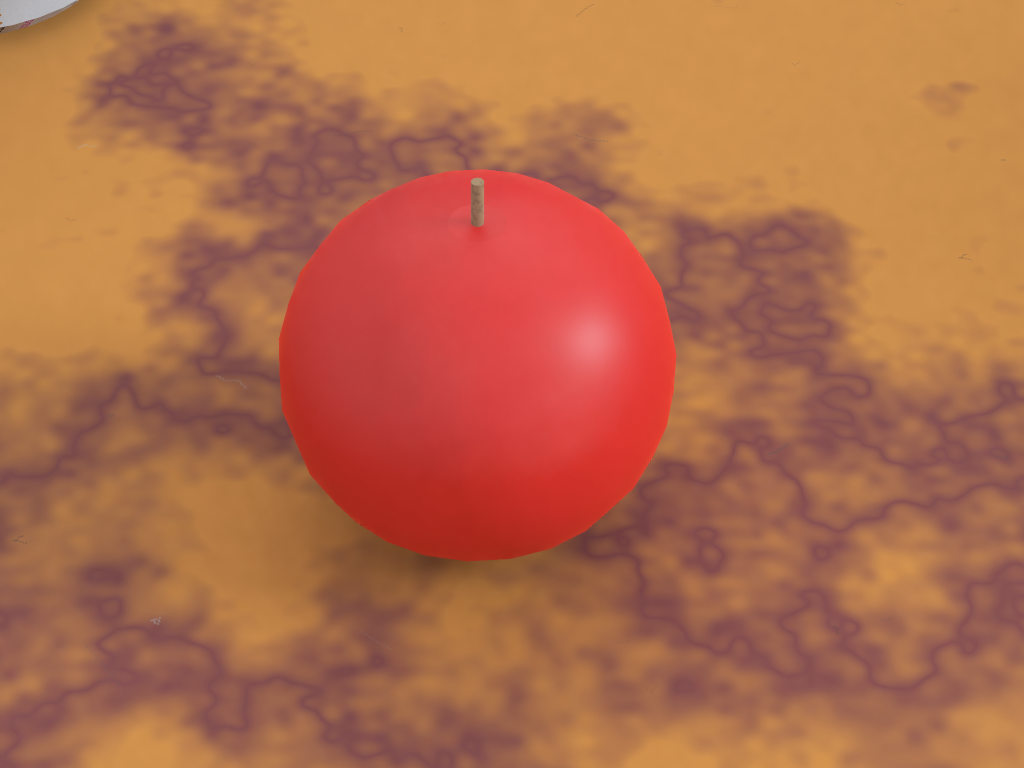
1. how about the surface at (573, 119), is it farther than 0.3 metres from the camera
Yes
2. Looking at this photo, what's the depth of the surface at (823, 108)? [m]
About 0.643 metres
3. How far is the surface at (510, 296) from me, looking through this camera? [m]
About 0.478 metres
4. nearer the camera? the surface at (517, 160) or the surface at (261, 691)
The surface at (261, 691)
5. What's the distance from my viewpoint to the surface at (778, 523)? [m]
About 0.534 metres
